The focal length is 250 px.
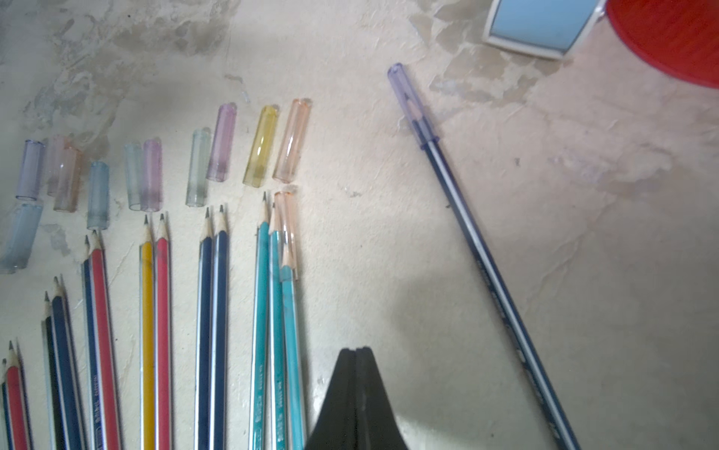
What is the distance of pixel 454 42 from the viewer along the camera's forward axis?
0.471 feet

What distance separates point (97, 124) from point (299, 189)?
7.58 inches

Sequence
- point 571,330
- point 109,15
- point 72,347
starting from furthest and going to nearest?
point 109,15 > point 72,347 > point 571,330

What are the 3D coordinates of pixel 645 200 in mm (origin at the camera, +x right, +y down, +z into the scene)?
(129, -10, 112)

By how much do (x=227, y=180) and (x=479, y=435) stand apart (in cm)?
18.8

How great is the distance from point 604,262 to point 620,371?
1.64 inches

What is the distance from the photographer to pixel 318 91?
0.160 metres

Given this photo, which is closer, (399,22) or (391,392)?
(391,392)

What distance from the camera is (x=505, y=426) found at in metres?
0.111

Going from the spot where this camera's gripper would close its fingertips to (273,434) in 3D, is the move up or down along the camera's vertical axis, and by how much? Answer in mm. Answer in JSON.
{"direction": "down", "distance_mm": 50}

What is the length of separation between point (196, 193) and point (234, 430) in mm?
130

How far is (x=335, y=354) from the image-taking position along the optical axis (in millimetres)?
132

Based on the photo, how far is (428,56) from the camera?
146 millimetres

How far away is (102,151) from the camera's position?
0.199m

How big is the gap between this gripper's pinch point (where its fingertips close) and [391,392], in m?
0.042

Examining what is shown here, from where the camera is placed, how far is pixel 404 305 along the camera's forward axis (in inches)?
5.05

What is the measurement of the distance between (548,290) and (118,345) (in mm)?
254

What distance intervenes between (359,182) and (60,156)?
25.6 cm

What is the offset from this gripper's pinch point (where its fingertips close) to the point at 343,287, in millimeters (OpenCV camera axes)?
(-7, -19, 42)

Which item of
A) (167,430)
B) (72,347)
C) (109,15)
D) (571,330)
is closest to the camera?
(571,330)

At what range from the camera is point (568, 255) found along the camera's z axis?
0.378 ft

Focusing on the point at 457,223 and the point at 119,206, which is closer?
the point at 457,223

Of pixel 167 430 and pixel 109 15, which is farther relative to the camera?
pixel 109 15

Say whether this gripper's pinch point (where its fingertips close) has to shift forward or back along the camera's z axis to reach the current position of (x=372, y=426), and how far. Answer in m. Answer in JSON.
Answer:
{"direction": "back", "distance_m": 0.034}

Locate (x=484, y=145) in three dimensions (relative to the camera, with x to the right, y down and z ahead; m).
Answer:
(0.067, -0.038, 0.131)

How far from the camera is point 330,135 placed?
15.3cm

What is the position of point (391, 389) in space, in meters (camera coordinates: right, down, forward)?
(0.018, 0.075, 0.124)
